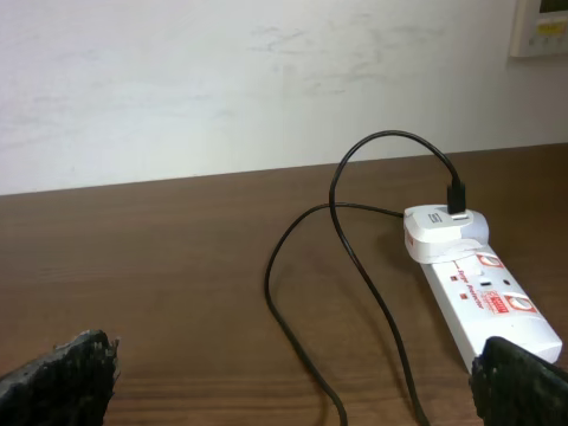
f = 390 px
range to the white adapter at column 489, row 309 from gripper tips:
25 centimeters
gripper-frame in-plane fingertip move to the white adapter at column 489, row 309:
right 14 centimeters and down 12 centimeters
